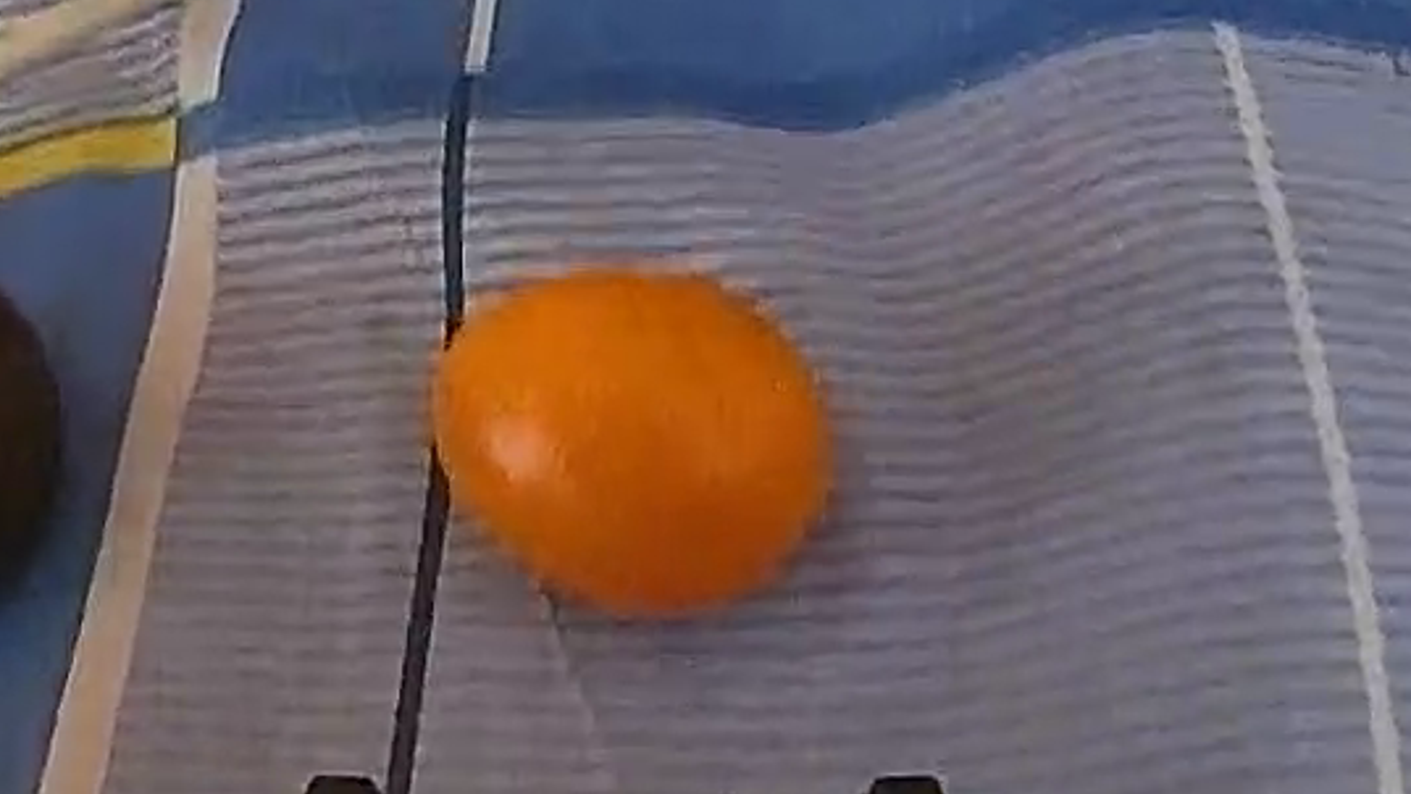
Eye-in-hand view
- How wide is the small orange at (x=631, y=435) where the fingers would close on it (m)?
- Somewhere near 0.038m.
- I want to know how far the small orange at (x=631, y=435) is from the camera. Measure in m.
- The small orange at (x=631, y=435) sits about 0.147m away.
